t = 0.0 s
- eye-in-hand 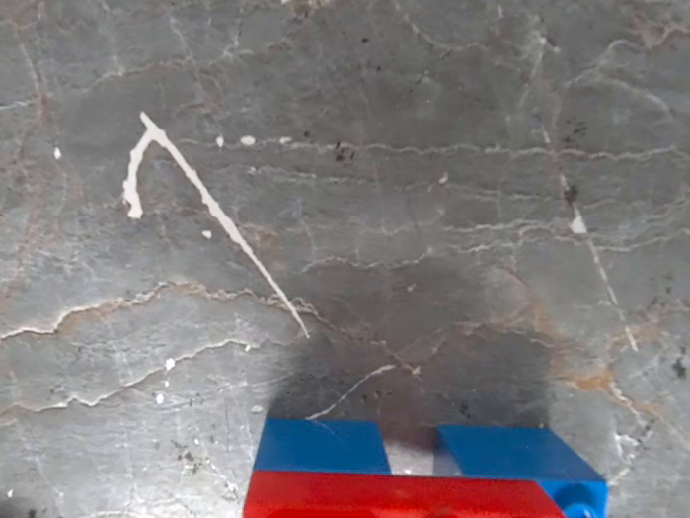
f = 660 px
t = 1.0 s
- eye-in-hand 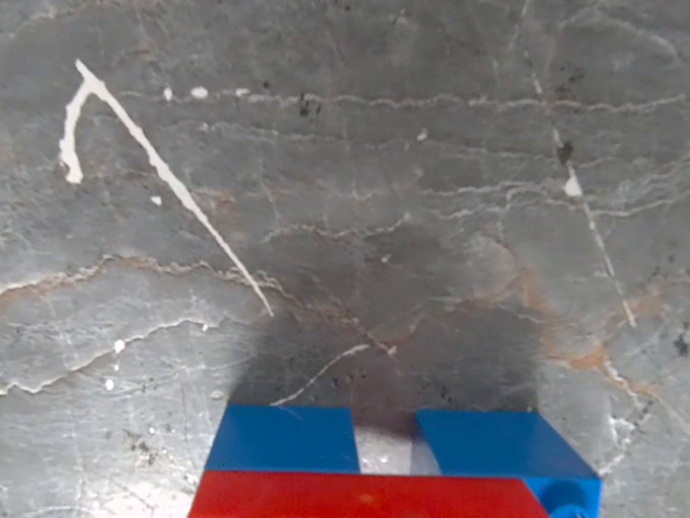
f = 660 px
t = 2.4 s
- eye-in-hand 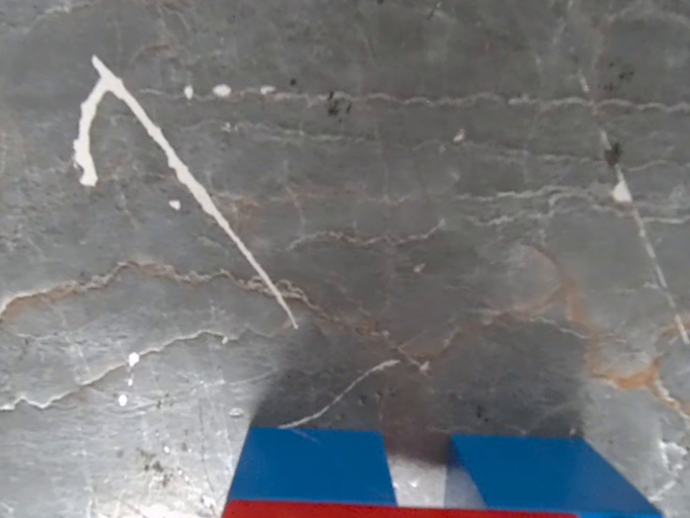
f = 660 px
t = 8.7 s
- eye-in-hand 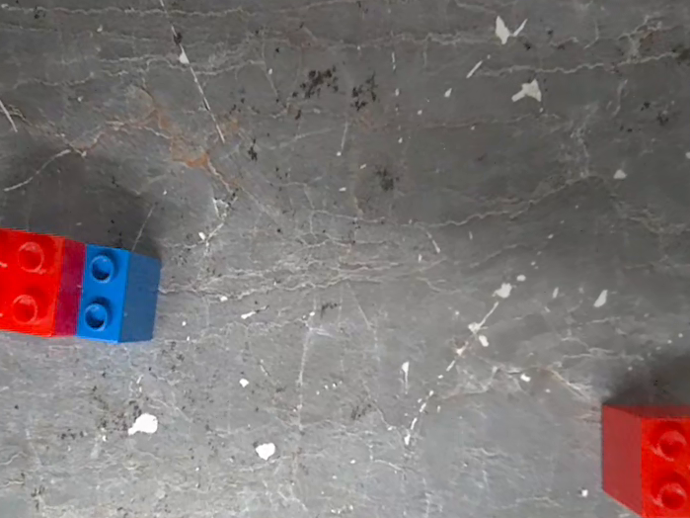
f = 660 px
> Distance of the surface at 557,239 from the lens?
Roughly 10.5 inches
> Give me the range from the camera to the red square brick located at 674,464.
Roughly 8.7 inches
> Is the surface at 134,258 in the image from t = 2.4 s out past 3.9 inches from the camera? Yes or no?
Yes
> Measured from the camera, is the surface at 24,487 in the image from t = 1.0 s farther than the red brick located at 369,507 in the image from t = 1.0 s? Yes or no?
Yes
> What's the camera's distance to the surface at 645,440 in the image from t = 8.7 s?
Roughly 8.8 inches
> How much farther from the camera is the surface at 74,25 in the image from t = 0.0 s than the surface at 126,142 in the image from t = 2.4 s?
1.1 inches
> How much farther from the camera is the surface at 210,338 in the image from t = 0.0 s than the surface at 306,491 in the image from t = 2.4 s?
2.0 inches
